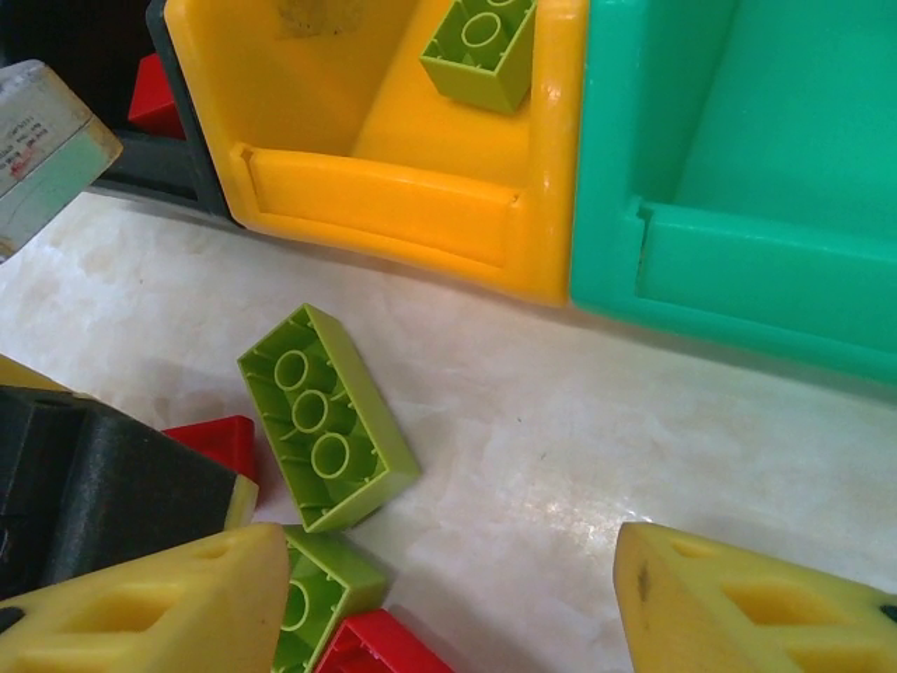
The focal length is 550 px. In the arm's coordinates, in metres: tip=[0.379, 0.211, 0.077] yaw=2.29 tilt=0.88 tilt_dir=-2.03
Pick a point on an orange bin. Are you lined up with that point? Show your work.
Orange bin: pixel (316, 70)
Going straight down, the gripper lands at: (551, 545)
Offset right in the image ≈ -0.062 m
Offset up in the image ≈ 0.154 m
Image right, in the arm's axes = (cos(yaw), sin(yaw)) = (cos(2.29), sin(2.29)) = (-0.659, 0.752)
Image up, in the arm's axes = (-sin(yaw), cos(yaw)) = (-0.752, -0.659)
Move = offset right × image right + offset up × image up = -0.062 × (-0.659, 0.752) + 0.154 × (-0.752, -0.659) = (-0.075, -0.148) m
Target = tip + move = (0.379, 0.211) + (-0.075, -0.148) = (0.304, 0.063) m
Distance to move = √((-0.075)² + (-0.148)²) = 0.166 m
Lined up (within 0.02 m)? 0.166 ≥ 0.02, so no
